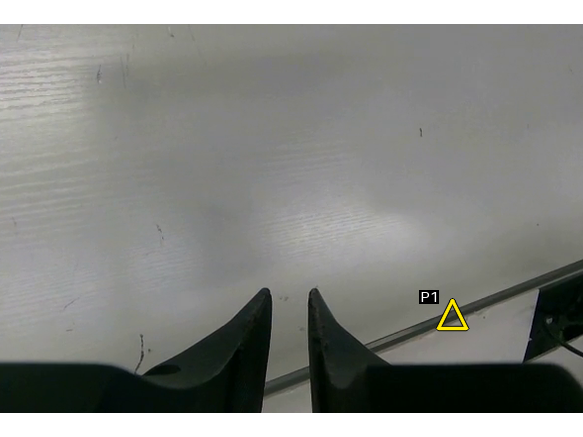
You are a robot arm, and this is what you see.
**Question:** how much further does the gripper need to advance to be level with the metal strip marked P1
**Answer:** ~0.14m.

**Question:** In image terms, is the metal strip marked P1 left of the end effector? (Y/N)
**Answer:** N.

